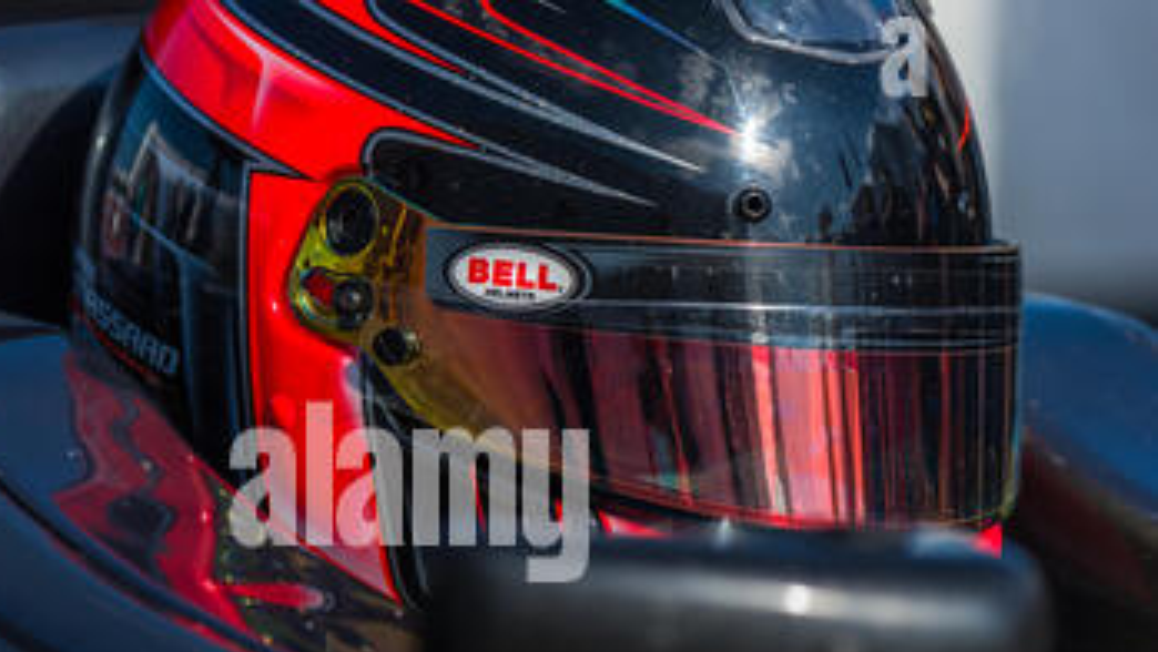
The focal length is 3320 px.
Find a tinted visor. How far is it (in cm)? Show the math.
Location: (703, 364)
Edges: (297, 297), (1016, 410)
Size in the image = √((1016 − 297)² + (410 − 297)²) = 728 px
Physical size ≈ 26.8 cm
Distance from the camera = focal length × physical size ÷ size in the image = 3320 × 26.8 ÷ 728 = 122.2 cm
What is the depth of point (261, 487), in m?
1.251
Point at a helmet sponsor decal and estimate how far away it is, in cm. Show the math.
Location: (514, 277)
Edges: (447, 271), (580, 284)
Size in the image = √((580 − 447)² + (284 − 271)²) = 134 px
Physical size ≈ 4.9 cm
Distance from the camera = focal length × physical size ÷ size in the image = 3320 × 4.9 ÷ 134 = 121.4 cm
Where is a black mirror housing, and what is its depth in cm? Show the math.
Location: (750, 643)
Edges: (430, 643), (1049, 643)
Size in the image = 1049 − 430 = 619 px
Physical size ≈ 15.5 cm
Distance from the camera = focal length × physical size ÷ size in the image = 3320 × 15.5 ÷ 619 = 83.1 cm
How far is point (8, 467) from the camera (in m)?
1.130
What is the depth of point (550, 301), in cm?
122.0
